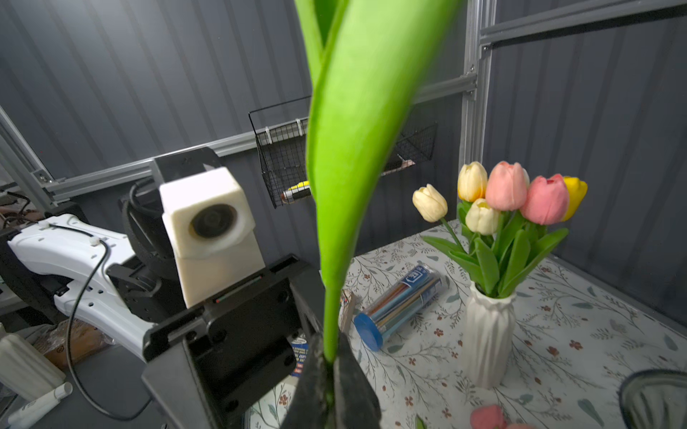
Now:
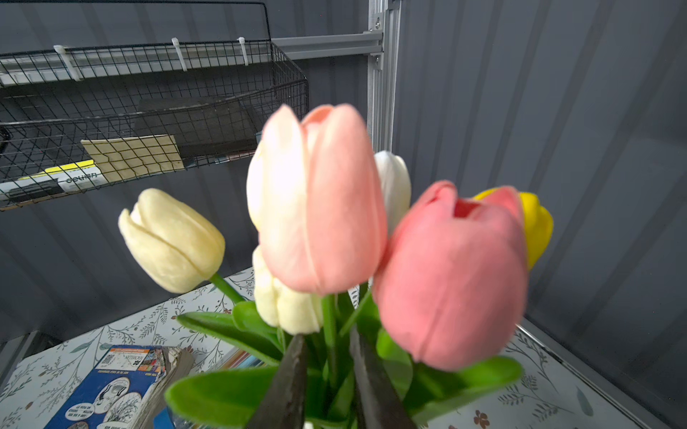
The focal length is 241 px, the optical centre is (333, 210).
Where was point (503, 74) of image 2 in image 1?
[582, 101]
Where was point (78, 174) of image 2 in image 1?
hidden
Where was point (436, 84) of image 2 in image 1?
[524, 108]
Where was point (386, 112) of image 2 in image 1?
[478, 130]
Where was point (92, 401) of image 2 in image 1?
hidden
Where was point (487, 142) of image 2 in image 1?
[571, 149]
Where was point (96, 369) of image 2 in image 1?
hidden
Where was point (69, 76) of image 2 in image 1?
[298, 133]
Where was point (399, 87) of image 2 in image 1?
[489, 110]
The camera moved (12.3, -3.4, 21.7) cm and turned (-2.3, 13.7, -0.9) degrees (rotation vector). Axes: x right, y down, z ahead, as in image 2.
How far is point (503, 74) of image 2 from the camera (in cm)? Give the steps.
In image 1: (582, 101)
Lens distortion: small, but non-square pixels can throw off triangulation
Depth by eye ~ 31.2 cm
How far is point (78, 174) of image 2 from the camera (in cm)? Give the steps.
In image 1: hidden, so can't triangulate
Depth by eye ~ 25.5 cm
